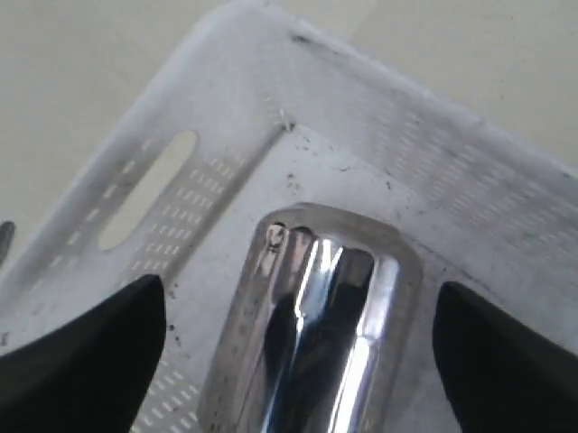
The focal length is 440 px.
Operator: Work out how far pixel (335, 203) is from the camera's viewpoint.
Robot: ~0.211 meters
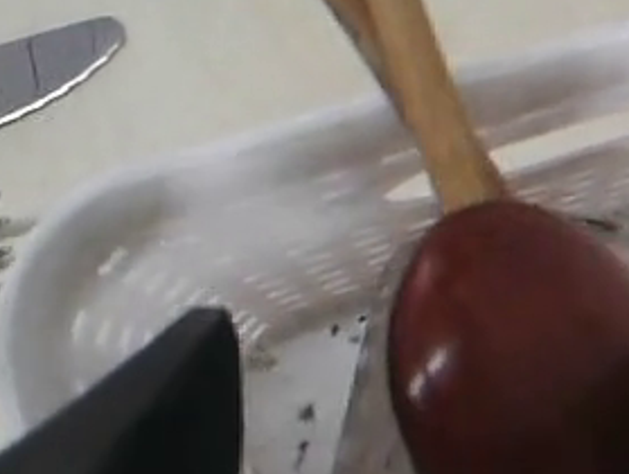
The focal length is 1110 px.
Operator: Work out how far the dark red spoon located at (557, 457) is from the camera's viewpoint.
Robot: ~0.102 meters
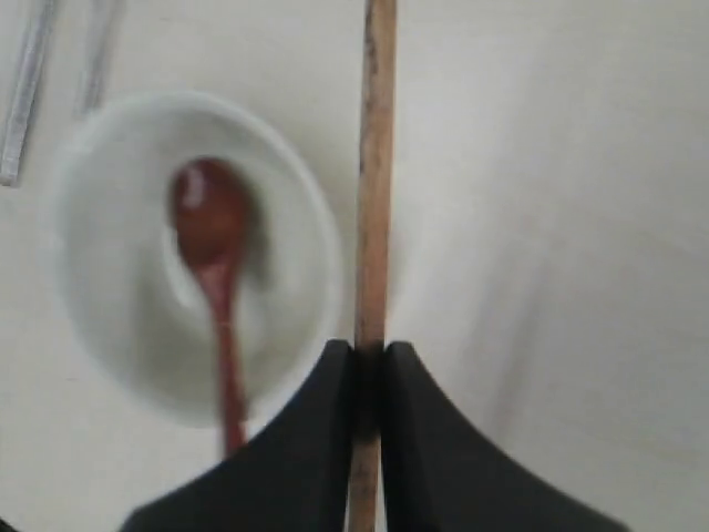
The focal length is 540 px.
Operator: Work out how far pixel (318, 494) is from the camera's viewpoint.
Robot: ~0.061 meters
